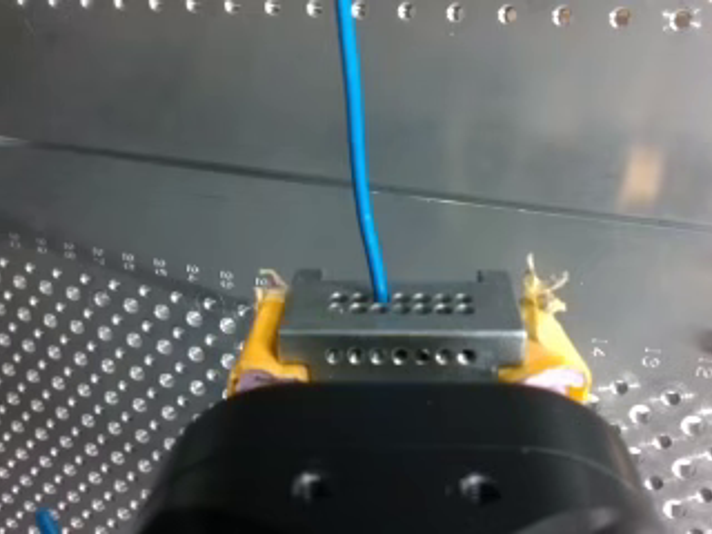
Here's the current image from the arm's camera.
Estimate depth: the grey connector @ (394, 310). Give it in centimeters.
12

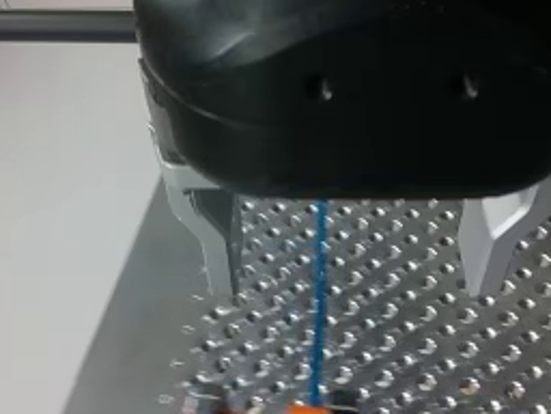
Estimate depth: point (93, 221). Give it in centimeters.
137

